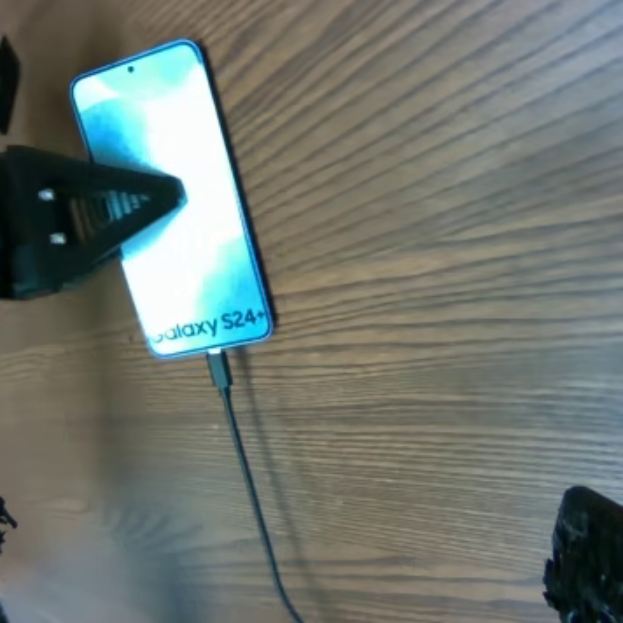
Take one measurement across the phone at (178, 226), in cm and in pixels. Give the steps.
Real size ≈ 16.3 cm
Edge pixels: (132, 56), (211, 348)
Size in pixels = √((211 - 132)² + (348 - 56)²) = 302 px
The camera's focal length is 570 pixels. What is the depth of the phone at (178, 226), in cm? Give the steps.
Distance from the camera = focal length × real size / size in pixels = 570 × 16.3 / 302 = 30.8 cm
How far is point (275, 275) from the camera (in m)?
0.30
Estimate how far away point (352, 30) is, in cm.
23.4
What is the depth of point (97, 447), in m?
0.50
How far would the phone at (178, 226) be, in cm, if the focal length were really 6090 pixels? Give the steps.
Distance from the camera = focal length × real size / size in pixels = 6090 × 16.3 / 302 = 328.7 cm
